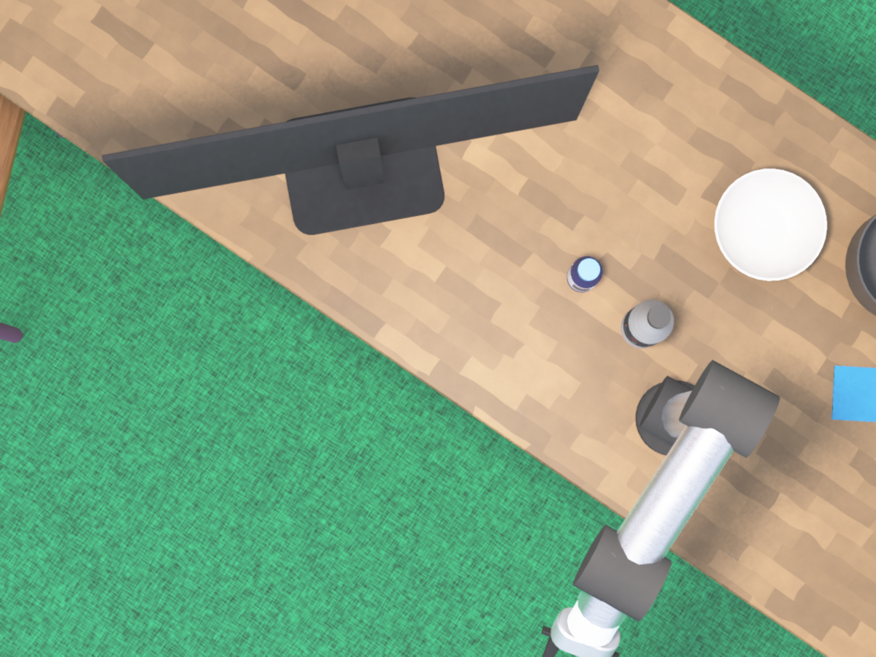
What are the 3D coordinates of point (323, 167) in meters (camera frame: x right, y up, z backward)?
(-0.164, 0.231, -3.061)

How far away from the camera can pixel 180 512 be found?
381.5 cm

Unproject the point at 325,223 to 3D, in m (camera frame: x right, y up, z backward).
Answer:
(-0.160, 0.150, -3.056)

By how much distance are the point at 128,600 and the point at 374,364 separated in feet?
1.993

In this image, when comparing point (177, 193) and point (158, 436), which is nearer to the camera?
point (177, 193)

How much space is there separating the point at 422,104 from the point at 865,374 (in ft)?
2.777

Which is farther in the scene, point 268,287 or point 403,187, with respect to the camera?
point 268,287

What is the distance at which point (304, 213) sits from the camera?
305.6 centimetres

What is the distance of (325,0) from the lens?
3.086m

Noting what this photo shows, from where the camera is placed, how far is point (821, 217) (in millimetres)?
3024

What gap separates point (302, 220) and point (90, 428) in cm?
93.9

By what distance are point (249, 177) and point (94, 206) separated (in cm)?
97.3

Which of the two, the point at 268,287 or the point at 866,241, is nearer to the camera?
the point at 866,241

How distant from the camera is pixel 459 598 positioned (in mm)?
3810

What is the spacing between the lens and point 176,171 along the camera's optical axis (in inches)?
109.08

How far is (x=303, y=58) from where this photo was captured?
10.106ft

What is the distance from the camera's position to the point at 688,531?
304.3 cm
